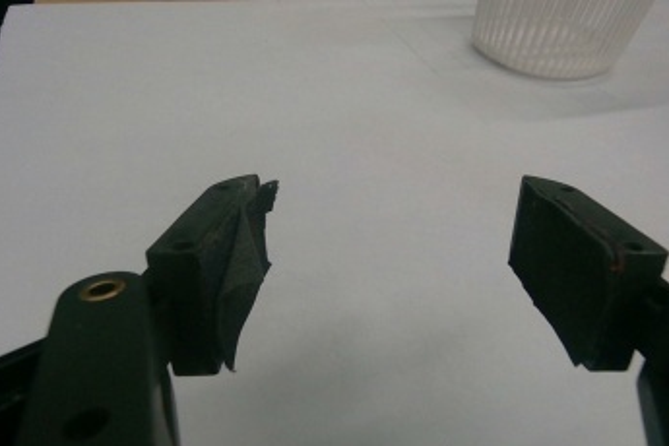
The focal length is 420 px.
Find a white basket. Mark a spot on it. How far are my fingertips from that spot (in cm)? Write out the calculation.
Where the fingertips would meet: at (387, 214), depth: about 10.8 cm
White basket: at (557, 39), depth: about 29.8 cm
Forward = object depth - fingertip depth = 29.8 - 10.8 = 19.0 cm
Right of the fingertips: about 13.0 cm
Down from the fingertips: about -13.3 cm
Total distance = sqrt(forward^2 + right^2 + down^2) = sqrt(19.0^2 + 13.0^2 + (-13.3)^2) = 26.6 cm
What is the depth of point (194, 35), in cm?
31.7
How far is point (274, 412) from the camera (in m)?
0.138
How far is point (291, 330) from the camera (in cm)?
15.9
